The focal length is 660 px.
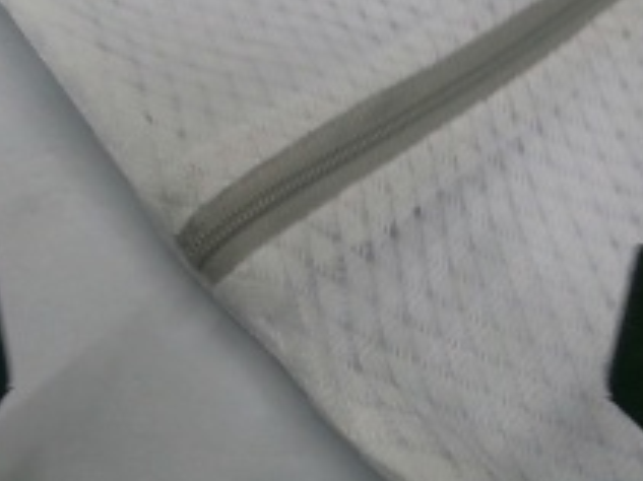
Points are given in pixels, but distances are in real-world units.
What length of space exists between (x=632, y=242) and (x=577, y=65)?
0.144 feet

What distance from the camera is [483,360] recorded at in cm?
12.7

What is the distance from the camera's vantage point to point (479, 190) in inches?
5.56

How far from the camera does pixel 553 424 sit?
0.405 feet

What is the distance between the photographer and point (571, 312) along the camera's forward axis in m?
0.133

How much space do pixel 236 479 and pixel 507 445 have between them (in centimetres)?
4.9

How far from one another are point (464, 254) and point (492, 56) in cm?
5.0

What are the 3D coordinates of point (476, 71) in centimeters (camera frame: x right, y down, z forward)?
(3.4, -3.7, 15.3)

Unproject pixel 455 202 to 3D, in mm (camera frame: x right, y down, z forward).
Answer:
(27, -8, 139)

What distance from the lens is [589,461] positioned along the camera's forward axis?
0.398ft

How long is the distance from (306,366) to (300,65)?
0.067m

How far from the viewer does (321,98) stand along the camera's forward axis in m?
0.145

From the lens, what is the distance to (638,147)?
15.2 cm

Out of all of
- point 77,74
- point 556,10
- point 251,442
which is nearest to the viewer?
point 251,442

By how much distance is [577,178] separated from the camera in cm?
14.7

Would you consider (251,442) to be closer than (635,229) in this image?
Yes

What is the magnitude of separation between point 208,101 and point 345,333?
2.23 inches

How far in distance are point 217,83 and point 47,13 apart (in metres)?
0.041

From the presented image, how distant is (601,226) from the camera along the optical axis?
14.3 centimetres

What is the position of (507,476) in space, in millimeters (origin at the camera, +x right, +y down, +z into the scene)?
(33, 42, 118)

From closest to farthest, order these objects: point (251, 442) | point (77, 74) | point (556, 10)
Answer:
point (251, 442), point (77, 74), point (556, 10)

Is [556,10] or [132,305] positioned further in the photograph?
[556,10]

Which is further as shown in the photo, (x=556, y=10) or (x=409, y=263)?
(x=556, y=10)
